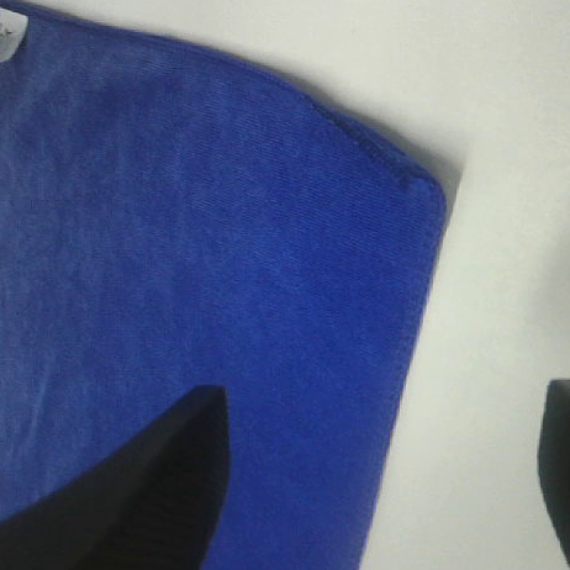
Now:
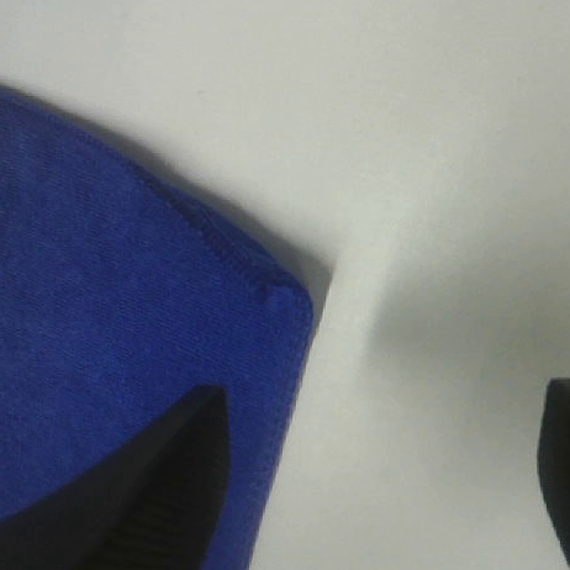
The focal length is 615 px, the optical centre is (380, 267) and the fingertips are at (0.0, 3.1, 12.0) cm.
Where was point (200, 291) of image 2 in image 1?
[355, 195]
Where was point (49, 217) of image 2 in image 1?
[241, 146]
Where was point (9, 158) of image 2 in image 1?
[210, 102]
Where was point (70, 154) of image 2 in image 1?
[256, 94]
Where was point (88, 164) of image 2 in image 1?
[269, 100]
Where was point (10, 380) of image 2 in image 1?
[214, 277]
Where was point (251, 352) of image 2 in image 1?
[395, 242]
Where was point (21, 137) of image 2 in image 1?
[219, 84]
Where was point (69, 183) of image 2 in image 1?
[255, 117]
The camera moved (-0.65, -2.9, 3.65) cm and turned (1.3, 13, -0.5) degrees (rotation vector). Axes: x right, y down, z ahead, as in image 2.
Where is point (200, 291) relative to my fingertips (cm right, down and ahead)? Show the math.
In image 1: (355, 195)
Lens distortion: small
With the camera's turn undone = (355, 195) rotated by (-1.3, -13, 0.5) degrees = (212, 206)
Shift in y = 206 - 291 = -85 px
Pixels from centre = 206 - 267 = -61 px
Depth = (focal length × move down - pixels from centre × move ahead) / shift = (615 × (-2.9) - (-61) × 3.65) / (-85) = (-1783.5 - (-222.65)) / (-85) = -1560.85 / (-85) = 18.4 cm
Right of the camera = (x - centre x) × depth / focal length = (200 - 380) × 18.4 / 615 = -5.4 cm
Down from the camera = (y - centre y) × depth / focal length = (291 - 267) × 18.4 / 615 = 0.7 cm
Offset = (right, down, depth) - fingertips = (-5.4, 0.7, 18.4) - (0.0, 3.1, 12.0) = (-5.4, -2.4, 6.4) cm
Between the fingers? no
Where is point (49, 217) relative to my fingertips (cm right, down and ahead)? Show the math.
In image 1: (241, 146)
Lens distortion: small
With the camera's turn undone = (241, 146) rotated by (-1.3, -13, 0.5) degrees = (86, 149)
Shift in y = 149 - 217 = -68 px
Pixels from centre = 149 - 267 = -118 px
Depth = (focal length × move down - pixels from centre × move ahead) / shift = (615 × (-2.9) - (-118) × 3.65) / (-68) = (-1783.5 - (-430.7)) / (-68) = -1352.8 / (-68) = 19.9 cm
Right of the camera ≈ -10.5 cm
Down from the camera ≈ -1.6 cm
Offset = (right, down, depth) - fingertips = (-10.5, -1.6, 19.9) - (0.0, 3.1, 12.0) = (-10.5, -4.7, 7.9) cm
Between the fingers? no
